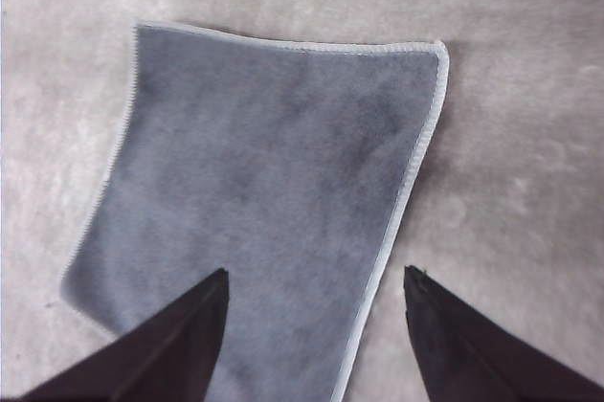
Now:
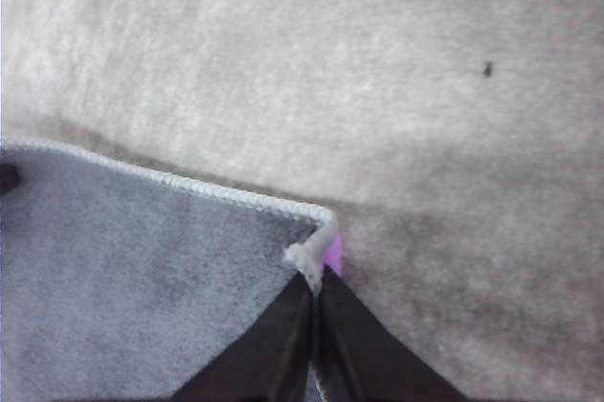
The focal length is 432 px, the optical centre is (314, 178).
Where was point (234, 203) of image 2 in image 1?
[341, 53]
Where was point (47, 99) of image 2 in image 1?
[175, 9]
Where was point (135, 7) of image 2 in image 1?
out of view
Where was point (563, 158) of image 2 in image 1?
[541, 5]
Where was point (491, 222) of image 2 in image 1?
[502, 40]
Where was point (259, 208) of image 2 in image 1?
[360, 53]
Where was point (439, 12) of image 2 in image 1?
out of view
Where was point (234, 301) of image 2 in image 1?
[339, 110]
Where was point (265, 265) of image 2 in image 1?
[362, 87]
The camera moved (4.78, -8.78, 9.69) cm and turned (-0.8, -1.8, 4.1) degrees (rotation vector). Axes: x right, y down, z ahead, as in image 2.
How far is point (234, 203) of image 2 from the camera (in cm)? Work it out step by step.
Same point in image 1: (341, 53)
Lens distortion: small
Corrected for the turn = (341, 53) rotated by (0.8, 1.8, -4.1) degrees = (345, 44)
Disparity in y = 44 - 203 = -159 px
Pixels from centre = 44 - 178 = -134 px
Depth = (focal length * move down - pixels from centre * move ahead) / disparity = (432 * (-8.78) - (-134) * 9.69) / (-159) = (-3792.96 - (-1298.46)) / (-159) = -2494.5 / (-159) = 15.7 cm
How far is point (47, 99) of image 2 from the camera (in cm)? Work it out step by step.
Same point in image 1: (175, 9)
Lens distortion: small
Corrected for the turn = (175, 9) rotated by (0.8, 1.8, -4.1) degrees = (177, 14)
Disparity in x = 177 - 47 = 130 px
Pixels from centre = 177 - 314 = -137 px
Depth = (focal length * move right - pixels from centre * move ahead) / disparity = (432 * 4.78 - (-137) * 9.69) / 130 = (2064.96 - (-1327.53)) / 130 = 3392.49 / 130 = 26.1 cm
